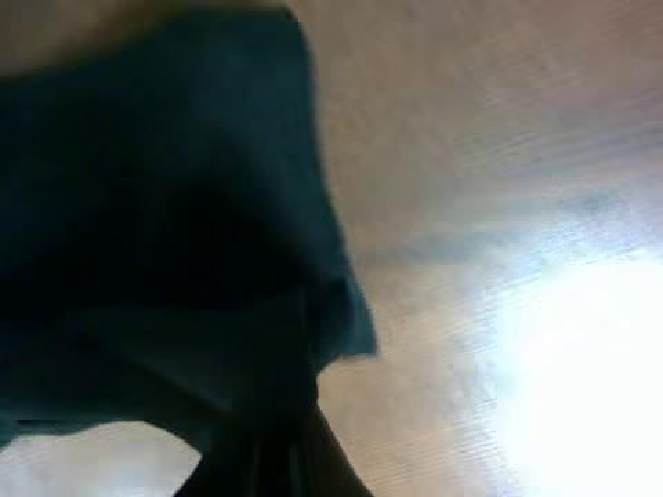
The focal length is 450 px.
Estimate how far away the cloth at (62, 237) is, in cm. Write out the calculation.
Physical size ≈ 15.0 cm
Endpoints: (25, 76), (105, 421)
Apparent size = sqrt((105 - 25)^2 + (421 - 76)^2) = 354 px
Depth = focal length * physical size / apparent size = 450 * 15.0 / 354 = 19.1 cm
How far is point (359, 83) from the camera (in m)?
0.16
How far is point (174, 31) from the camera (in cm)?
16.5
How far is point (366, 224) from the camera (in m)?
0.17
